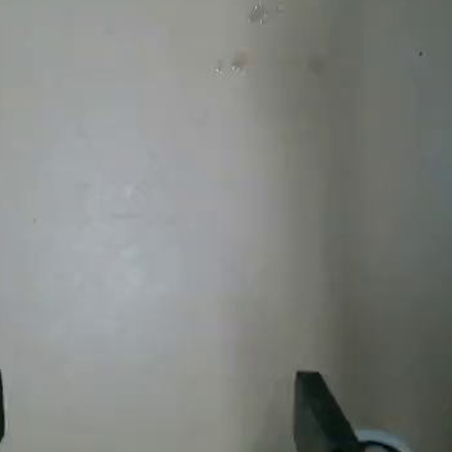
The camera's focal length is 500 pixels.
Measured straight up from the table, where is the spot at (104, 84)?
0.0 cm.
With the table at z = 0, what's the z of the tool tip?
42.3 cm.
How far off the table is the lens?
56.3 cm.
